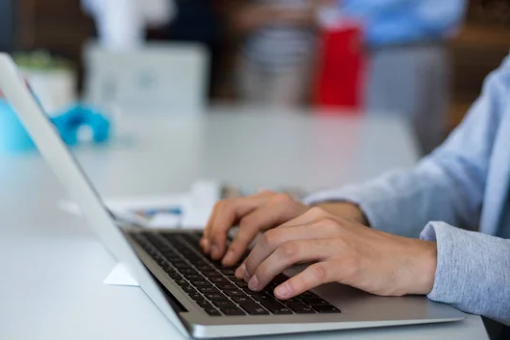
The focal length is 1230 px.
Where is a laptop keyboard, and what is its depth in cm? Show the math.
Location: (220, 279)
Edges: (130, 233), (337, 312)
Size in the image = √((337 - 130)² + (312 - 233)²) = 222 px
True size ≈ 15.3 cm
Distance = focal length × true size / size in the image = 1230 × 15.3 / 222 = 84.8 cm
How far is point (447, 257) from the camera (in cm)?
84.4
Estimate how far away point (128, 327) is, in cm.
80.1
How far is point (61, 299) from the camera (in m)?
0.85
